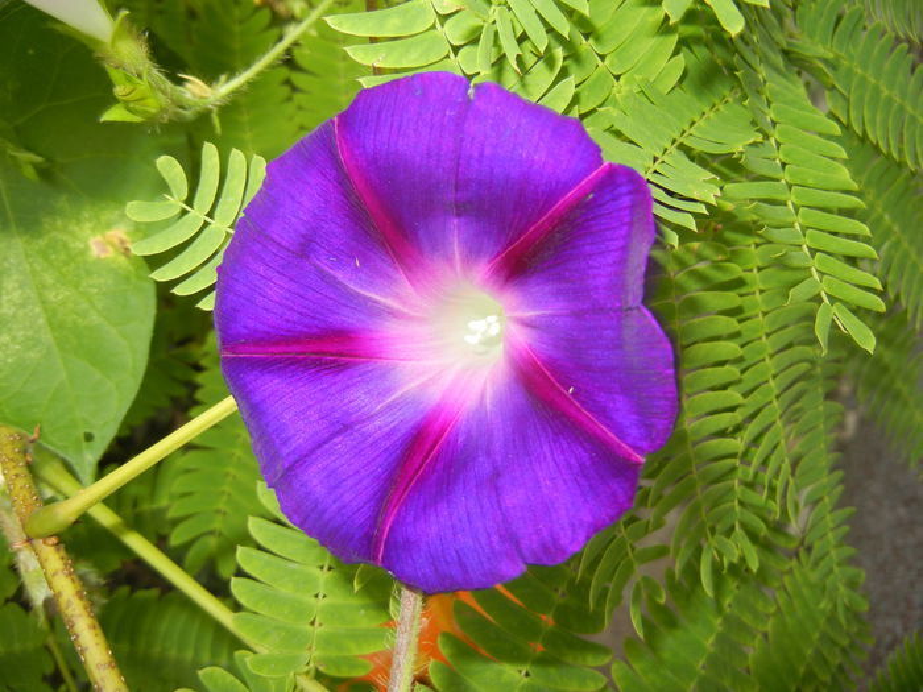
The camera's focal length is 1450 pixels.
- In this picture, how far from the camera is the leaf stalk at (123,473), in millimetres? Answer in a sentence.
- The depth of the leaf stalk at (123,473) is 219 mm.
